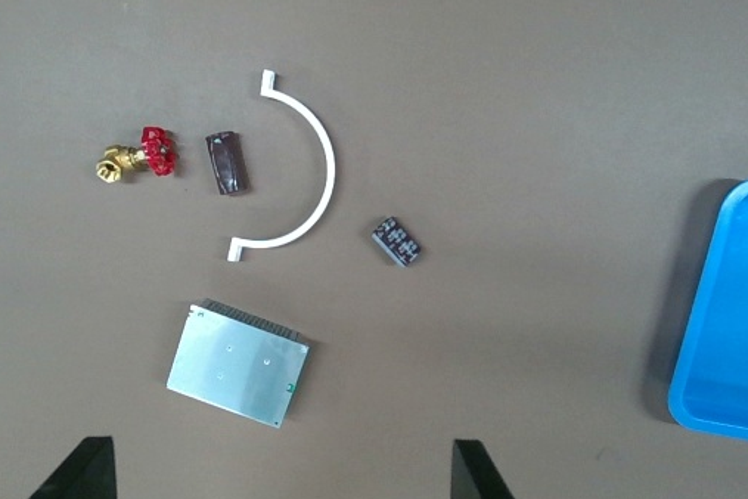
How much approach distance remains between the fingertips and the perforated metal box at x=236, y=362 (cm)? 43.3 cm.
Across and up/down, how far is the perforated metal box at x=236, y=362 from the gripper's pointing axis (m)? 0.077 m to the left; 0.090 m down.
